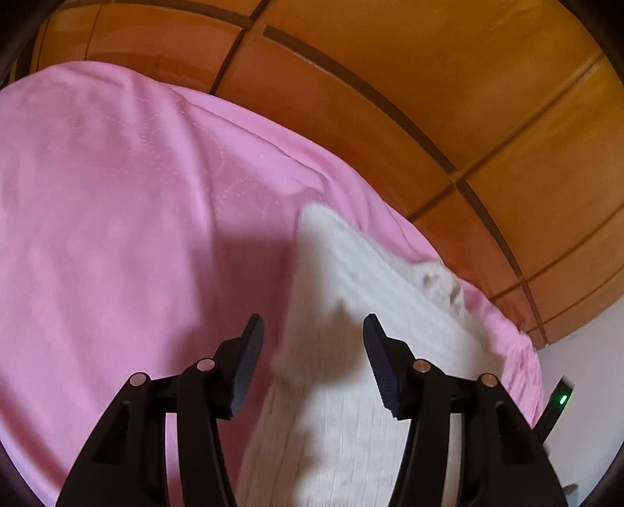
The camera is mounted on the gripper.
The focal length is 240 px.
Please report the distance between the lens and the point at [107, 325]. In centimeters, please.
10.3
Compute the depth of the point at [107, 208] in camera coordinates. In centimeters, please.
12.9
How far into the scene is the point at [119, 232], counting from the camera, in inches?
5.1
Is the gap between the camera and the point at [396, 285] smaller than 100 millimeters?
No.
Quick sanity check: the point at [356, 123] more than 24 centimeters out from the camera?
Yes.
